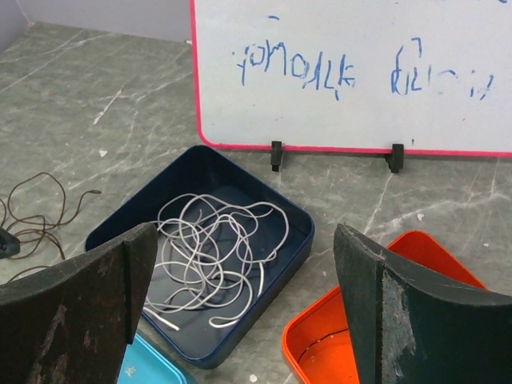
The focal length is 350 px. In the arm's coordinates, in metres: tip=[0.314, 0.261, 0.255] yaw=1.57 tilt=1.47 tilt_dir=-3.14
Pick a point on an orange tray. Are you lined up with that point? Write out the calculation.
Orange tray: at (315, 339)
Where the gripper would land if lowered straight down: (265, 345)
Error right in the picture ≈ 0.049 m
Error up in the picture ≈ 0.002 m
Picture right, in the arm's axes = (cos(yaw), sin(yaw)) = (cos(1.57), sin(1.57)) = (0.001, 1.000)
Picture up, in the arm's axes = (-sin(yaw), cos(yaw)) = (-1.000, 0.001)
Move = error right · picture right + error up · picture up = 0.049 · (0.001, 1.000) + 0.002 · (-1.000, 0.001) = (-0.002, 0.049) m
Target = tip + move = (0.314, 0.261) + (-0.002, 0.049) = (0.312, 0.310) m
Length of the move = √((-0.002)² + 0.049²) = 0.049 m
Lined up (within 0.02 m)? 0.049 ≥ 0.02, so no
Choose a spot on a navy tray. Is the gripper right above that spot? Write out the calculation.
Navy tray: at (202, 172)
Where the gripper would land if lowered straight down: (265, 345)
Error right in the picture ≈ -0.080 m
Error up in the picture ≈ 0.213 m
Picture right, in the arm's axes = (cos(yaw), sin(yaw)) = (cos(1.57), sin(1.57)) = (0.001, 1.000)
Picture up, in the arm's axes = (-sin(yaw), cos(yaw)) = (-1.000, 0.001)
Move = error right · picture right + error up · picture up = -0.080 · (0.001, 1.000) + 0.213 · (-1.000, 0.001) = (-0.213, -0.080) m
Target = tip + move = (0.314, 0.261) + (-0.213, -0.080) = (0.101, 0.181) m
Length of the move = √((-0.213)² + (-0.080)²) = 0.228 m
Lined up (within 0.02 m)? 0.228 ≥ 0.02, so no
